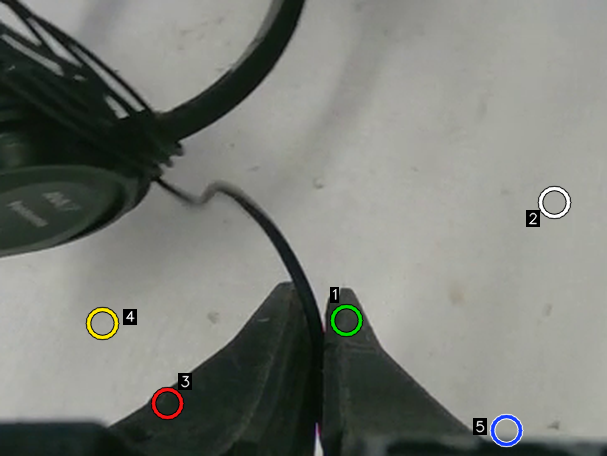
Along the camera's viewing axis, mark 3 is 3 in out.
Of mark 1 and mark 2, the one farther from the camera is mark 2.
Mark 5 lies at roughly 12 in from the camera.
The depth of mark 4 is 13 in.
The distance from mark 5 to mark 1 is 9 in.
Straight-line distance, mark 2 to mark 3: 11 in.
